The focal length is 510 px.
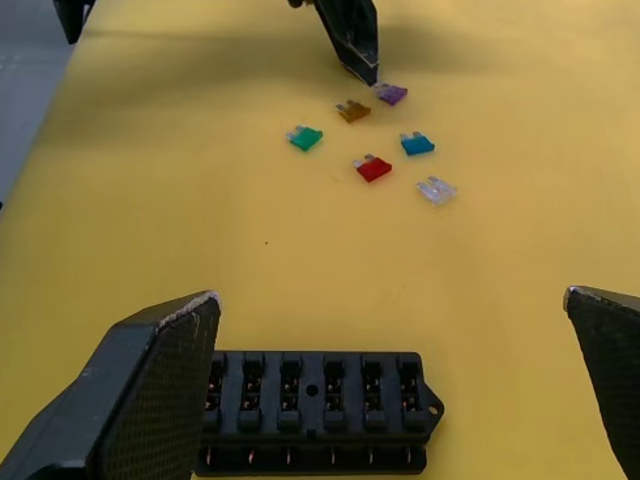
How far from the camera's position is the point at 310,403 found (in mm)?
189

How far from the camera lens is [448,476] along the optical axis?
202mm

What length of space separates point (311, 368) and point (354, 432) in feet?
0.100

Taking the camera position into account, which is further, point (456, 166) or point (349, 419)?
point (456, 166)

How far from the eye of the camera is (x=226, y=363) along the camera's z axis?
0.661 ft

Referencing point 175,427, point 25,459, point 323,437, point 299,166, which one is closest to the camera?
point 25,459

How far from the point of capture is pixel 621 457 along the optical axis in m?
0.081

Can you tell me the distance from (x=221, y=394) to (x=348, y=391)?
0.157ft

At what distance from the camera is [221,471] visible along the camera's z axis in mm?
190

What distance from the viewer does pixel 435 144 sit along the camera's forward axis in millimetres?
321

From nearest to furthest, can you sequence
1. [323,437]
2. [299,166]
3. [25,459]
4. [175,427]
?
[25,459]
[175,427]
[323,437]
[299,166]

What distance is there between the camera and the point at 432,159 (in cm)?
31.2

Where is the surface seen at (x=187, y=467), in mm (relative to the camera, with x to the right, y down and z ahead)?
(-22, 37, 82)

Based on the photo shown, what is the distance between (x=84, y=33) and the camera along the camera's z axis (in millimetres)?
392

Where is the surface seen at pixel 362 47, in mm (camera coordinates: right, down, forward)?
(28, -126, 339)

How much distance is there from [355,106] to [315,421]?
0.719ft

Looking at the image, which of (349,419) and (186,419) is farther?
(349,419)

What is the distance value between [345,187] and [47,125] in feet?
0.631

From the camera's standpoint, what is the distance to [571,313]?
101 millimetres

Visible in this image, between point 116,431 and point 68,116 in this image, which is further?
point 68,116

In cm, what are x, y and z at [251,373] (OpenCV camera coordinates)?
(-2.7, 5.3, 19.9)

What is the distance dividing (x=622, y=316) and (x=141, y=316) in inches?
3.02
